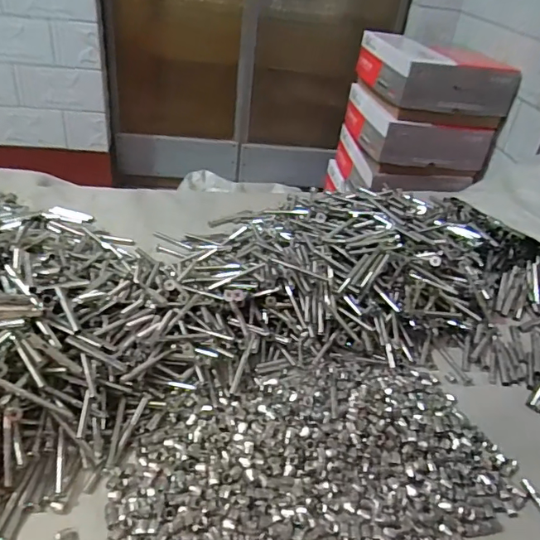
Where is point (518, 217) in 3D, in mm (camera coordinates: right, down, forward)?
(371, -79, 735)

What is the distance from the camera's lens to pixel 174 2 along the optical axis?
1454mm

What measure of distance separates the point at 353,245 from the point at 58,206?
49.4cm

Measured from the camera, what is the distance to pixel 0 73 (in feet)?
4.707

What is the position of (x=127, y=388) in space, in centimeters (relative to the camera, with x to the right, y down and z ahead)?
(-14.3, 12.0, 49.7)

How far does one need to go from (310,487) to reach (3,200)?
26.29 inches

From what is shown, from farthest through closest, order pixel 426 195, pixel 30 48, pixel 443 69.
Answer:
pixel 30 48 → pixel 443 69 → pixel 426 195

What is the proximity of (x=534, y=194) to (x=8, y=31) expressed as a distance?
4.639 ft

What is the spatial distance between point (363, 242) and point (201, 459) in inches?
13.38

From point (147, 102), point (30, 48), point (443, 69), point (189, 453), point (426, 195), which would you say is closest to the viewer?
point (189, 453)

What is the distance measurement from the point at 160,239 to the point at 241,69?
3.307 ft

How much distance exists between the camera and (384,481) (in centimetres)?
45.9

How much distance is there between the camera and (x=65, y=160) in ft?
5.155

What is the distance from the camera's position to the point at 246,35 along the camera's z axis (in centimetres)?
153.1

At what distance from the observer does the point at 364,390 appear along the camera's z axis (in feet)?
1.769

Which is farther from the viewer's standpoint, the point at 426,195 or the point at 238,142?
the point at 238,142

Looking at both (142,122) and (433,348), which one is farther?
(142,122)

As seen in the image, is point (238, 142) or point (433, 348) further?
point (238, 142)

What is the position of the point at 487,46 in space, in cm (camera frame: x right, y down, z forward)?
(57.3, -58.9, 129.8)

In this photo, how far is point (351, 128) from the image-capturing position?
1.449 m

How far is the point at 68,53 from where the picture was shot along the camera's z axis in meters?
1.429

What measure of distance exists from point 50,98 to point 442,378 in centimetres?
141.0

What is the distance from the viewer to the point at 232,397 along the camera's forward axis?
0.529m
